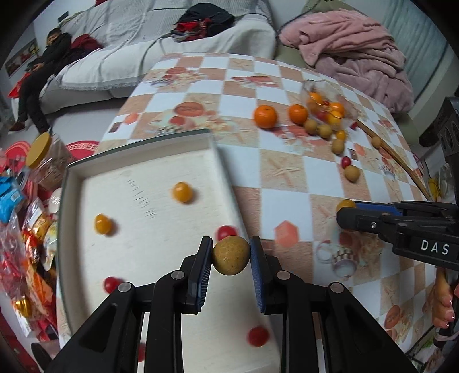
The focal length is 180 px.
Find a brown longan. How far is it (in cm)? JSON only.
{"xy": [231, 254], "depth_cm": 10.2}
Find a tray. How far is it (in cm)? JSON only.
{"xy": [138, 161], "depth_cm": 20.5}
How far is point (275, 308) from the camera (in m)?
0.066
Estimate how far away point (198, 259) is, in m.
0.093
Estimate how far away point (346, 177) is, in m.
0.237
